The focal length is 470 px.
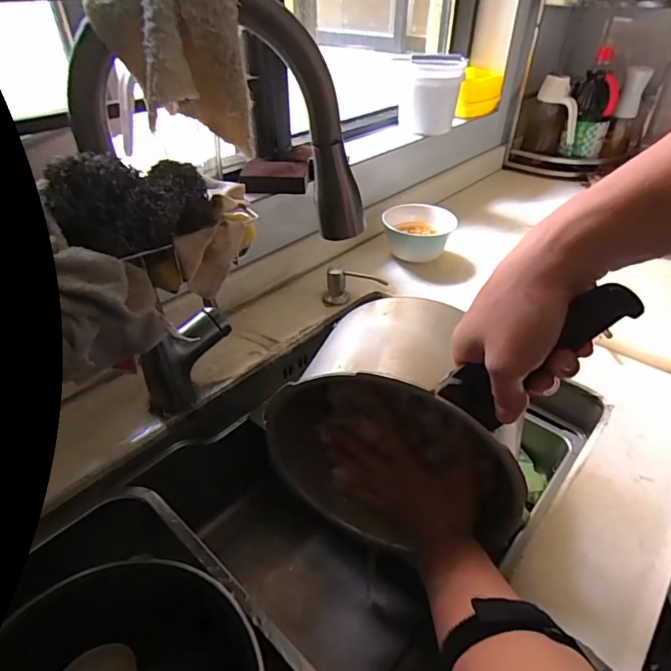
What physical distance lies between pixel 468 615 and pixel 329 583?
0.35 metres

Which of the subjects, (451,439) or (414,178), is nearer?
(451,439)

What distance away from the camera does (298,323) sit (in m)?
0.69

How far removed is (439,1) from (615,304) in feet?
3.87

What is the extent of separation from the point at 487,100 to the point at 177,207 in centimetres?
95.5

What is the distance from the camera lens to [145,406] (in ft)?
1.85

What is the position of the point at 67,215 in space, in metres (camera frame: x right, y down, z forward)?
(-0.175, -0.079, 0.306)

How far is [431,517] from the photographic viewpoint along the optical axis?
43.0 centimetres

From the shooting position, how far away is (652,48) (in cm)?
127.4

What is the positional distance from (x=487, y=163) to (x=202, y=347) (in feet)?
3.18

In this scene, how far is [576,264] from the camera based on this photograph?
26.8 centimetres

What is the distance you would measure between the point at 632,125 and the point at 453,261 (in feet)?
2.37

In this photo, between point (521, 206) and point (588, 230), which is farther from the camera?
point (521, 206)

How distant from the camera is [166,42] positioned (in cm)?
30.4

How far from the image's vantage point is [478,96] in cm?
102.8

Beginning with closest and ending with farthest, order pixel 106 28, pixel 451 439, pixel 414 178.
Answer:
pixel 106 28
pixel 451 439
pixel 414 178

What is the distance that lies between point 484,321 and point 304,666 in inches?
12.30

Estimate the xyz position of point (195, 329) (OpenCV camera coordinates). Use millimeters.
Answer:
(-160, -7, 532)

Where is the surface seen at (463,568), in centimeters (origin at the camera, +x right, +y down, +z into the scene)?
(9.8, 17.8, 35.7)

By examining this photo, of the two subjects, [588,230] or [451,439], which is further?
[451,439]

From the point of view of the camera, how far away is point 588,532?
433 mm

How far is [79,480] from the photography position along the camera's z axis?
47.7cm

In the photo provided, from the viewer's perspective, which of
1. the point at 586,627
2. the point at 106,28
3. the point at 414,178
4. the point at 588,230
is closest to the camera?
the point at 588,230
